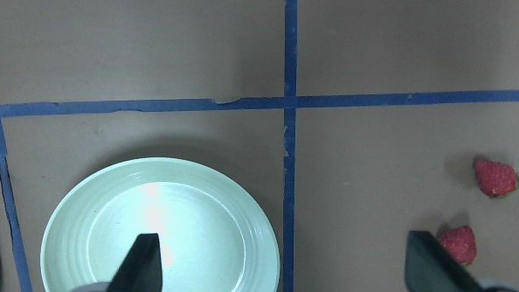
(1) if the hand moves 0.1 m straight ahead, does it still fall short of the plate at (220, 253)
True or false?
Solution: true
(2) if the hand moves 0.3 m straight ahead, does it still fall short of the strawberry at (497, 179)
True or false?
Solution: false
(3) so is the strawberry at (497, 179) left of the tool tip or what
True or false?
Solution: false
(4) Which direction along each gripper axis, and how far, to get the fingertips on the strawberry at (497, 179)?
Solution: 0.187 m right / 0.027 m down / 0.180 m forward
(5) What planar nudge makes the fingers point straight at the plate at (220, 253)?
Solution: 0.045 m left / 0.098 m down
